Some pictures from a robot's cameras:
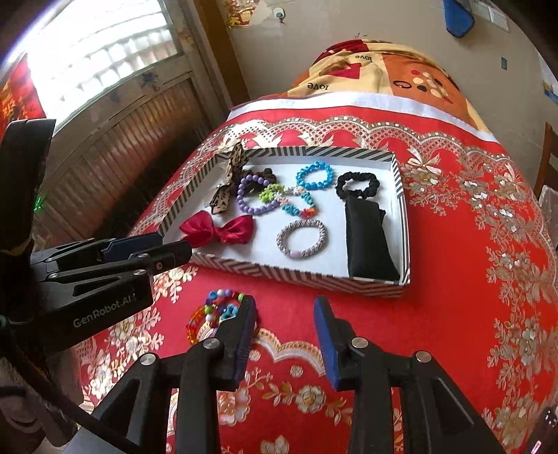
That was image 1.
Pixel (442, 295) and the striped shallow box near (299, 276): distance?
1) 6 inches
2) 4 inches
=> 1
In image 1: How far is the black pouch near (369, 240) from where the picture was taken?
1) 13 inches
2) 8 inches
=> 2
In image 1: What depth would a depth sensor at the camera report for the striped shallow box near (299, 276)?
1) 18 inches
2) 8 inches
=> 2
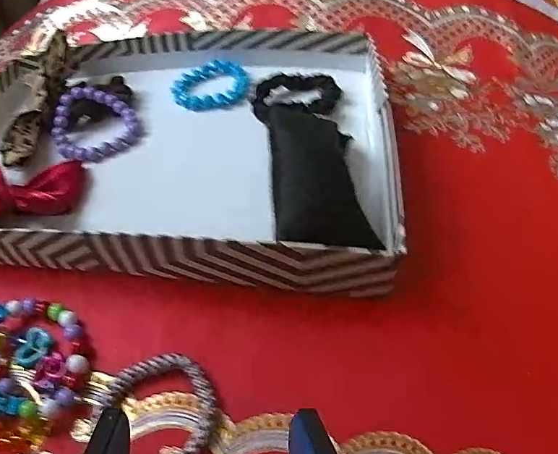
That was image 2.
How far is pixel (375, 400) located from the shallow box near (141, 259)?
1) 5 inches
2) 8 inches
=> 1
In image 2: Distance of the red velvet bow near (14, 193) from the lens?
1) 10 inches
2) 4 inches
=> 1
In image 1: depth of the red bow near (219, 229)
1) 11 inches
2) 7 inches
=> 1
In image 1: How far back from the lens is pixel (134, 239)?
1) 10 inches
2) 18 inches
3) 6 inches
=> 3
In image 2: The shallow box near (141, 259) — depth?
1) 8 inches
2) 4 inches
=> 1
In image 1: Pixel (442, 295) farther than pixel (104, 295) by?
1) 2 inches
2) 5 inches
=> 2
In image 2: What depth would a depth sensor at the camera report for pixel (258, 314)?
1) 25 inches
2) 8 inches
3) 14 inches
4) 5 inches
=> 2
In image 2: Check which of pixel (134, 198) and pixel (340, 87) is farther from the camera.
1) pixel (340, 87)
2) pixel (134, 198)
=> 1
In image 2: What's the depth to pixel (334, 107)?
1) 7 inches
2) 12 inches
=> 2
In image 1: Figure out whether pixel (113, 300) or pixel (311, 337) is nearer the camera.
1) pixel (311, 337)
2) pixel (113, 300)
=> 2
